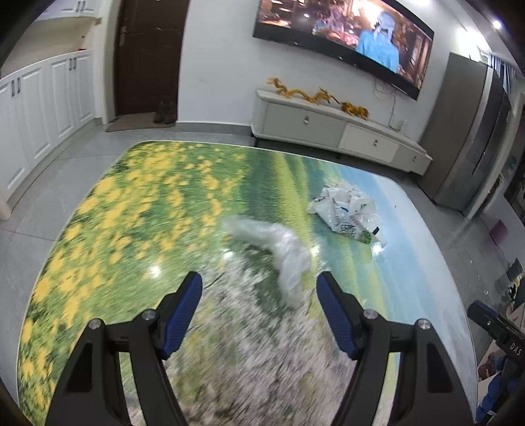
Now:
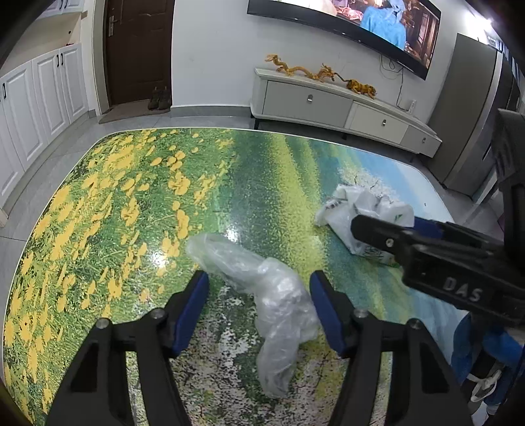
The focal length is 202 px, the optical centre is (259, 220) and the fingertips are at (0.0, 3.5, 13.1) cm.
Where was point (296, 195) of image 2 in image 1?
[291, 194]
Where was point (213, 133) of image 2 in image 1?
[230, 149]
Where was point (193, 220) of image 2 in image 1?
[223, 205]
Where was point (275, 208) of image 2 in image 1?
[277, 201]
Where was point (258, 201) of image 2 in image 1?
[266, 196]
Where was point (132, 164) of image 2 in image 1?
[169, 166]
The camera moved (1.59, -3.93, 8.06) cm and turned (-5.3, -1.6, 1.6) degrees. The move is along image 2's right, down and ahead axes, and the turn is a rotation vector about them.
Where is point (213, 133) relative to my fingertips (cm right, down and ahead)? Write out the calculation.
Match in image 1: (230, 149)
Lens distortion: too large to triangulate
Estimated depth ~ 24.9 cm
Right of the camera ~ -6.2 cm
Down from the camera ~ -11.8 cm
From the fingertips = (right, down, depth) - fingertips = (-6.2, -11.8, 24.9) - (0.0, 3.5, 13.1) = (-6.2, -15.3, 11.8) cm
If I closed now, would that point be between the fingertips? no
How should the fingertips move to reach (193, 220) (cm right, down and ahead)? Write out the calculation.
Match in image 1: (223, 205)
Lens distortion: small
Corrected for the turn = (223, 205) rotated by (5.3, 1.6, -1.6) degrees = (228, 187)
Parallax in x = 228 - 193 = 35 px
Pixels from centre = 228 - 259 = -31 px
Depth = (focal length * move right - pixels from centre * move ahead) / parallax = (202 * 1.59 - (-31) * 8.06) / 35 = (321.18 - (-249.86)) / 35 = 571.04 / 35 = 16.3 cm
Right of the camera ~ -5.6 cm
Down from the camera ~ -0.1 cm
From the fingertips = (right, down, depth) - fingertips = (-5.6, -0.1, 16.3) - (0.0, 3.5, 13.1) = (-5.6, -3.6, 3.2) cm
If I closed now, would that point be between the fingertips? no
